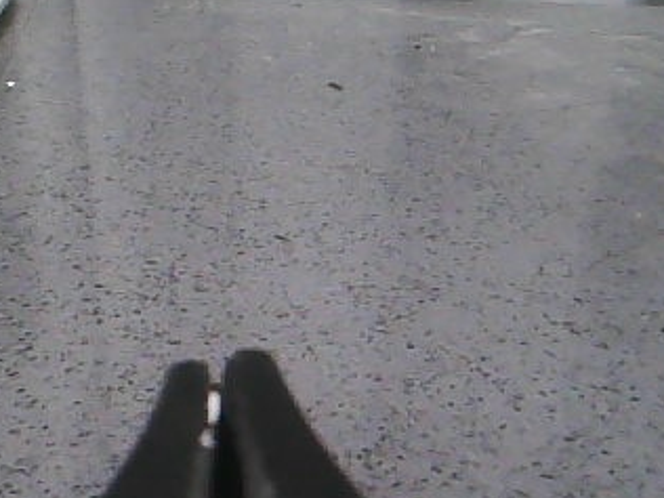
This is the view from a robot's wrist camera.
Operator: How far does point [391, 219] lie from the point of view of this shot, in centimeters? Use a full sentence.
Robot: The camera is separated from point [391, 219] by 39.4 cm.
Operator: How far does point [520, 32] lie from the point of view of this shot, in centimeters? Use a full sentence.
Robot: The camera is separated from point [520, 32] by 65.7 cm.
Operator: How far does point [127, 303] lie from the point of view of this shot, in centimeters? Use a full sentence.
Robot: The camera is separated from point [127, 303] by 32.0 cm.
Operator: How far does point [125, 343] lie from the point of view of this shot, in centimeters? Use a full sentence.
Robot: The camera is separated from point [125, 343] by 30.1 cm.
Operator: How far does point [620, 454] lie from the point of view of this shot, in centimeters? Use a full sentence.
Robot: The camera is separated from point [620, 454] by 28.3 cm.
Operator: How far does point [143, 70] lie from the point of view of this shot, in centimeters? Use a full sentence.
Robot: The camera is separated from point [143, 70] by 52.8 cm.
